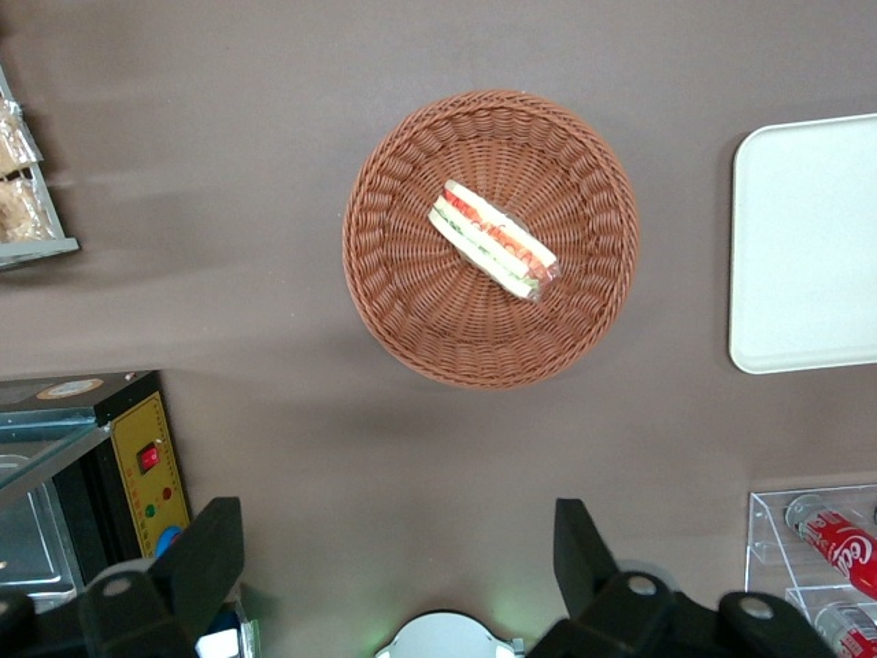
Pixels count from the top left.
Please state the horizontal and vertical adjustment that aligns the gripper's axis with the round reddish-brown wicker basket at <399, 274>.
Left 32 millimeters / up 49 millimeters.
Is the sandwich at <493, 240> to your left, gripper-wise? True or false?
False.
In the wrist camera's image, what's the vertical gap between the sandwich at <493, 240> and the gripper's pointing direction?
Up 84 millimeters.
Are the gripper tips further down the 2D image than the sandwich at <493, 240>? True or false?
True.
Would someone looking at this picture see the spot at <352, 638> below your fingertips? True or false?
True.
